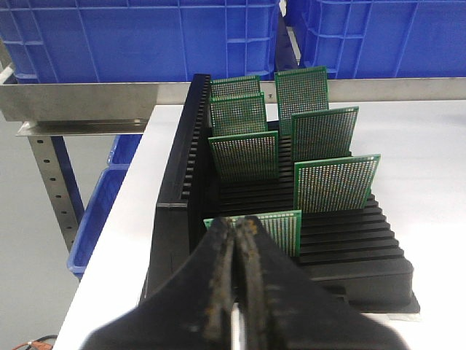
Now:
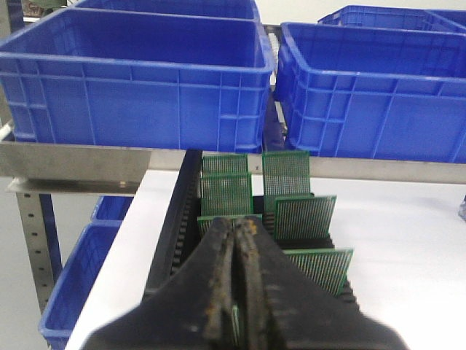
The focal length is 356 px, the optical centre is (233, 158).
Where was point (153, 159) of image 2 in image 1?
[160, 93]
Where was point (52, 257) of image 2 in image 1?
[73, 201]
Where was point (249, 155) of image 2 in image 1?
[261, 81]
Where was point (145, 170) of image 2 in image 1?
[153, 106]
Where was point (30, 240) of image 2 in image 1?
[50, 185]
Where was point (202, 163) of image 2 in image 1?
[210, 88]
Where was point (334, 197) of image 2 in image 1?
[356, 108]
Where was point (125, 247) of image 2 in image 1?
[139, 179]
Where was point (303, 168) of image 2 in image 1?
[321, 86]
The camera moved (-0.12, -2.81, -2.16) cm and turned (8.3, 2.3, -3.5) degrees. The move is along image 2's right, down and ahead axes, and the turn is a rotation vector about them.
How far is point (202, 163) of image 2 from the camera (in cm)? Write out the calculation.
In image 1: (210, 88)
Lens distortion: small
Corrected for the turn = (210, 88) rotated by (-8.3, -2.3, 3.5) degrees = (199, 139)
Disparity in y = 139 - 163 = -24 px
Pixels from centre = 139 - 158 = -19 px
Depth = (focal length · move down - pixels from centre · move ahead) / disparity = (356 · (-2.81) - (-19) · (-2.16)) / (-24) = (-1000.36 - 41.04) / (-24) = -1041.4 / (-24) = 43.4 cm
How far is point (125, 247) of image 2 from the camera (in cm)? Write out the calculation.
In image 1: (139, 179)
Lens distortion: small
Corrected for the turn = (139, 179) rotated by (-8.3, -2.3, 3.5) degrees = (119, 226)
Disparity in y = 226 - 247 = -21 px
Pixels from centre = 226 - 158 = 68 px
Depth = (focal length · move down - pixels from centre · move ahead) / disparity = (356 · (-2.81) - 68 · (-2.16)) / (-21) = (-1000.36 - (-146.88)) / (-21) = -853.48 / (-21) = 40.6 cm
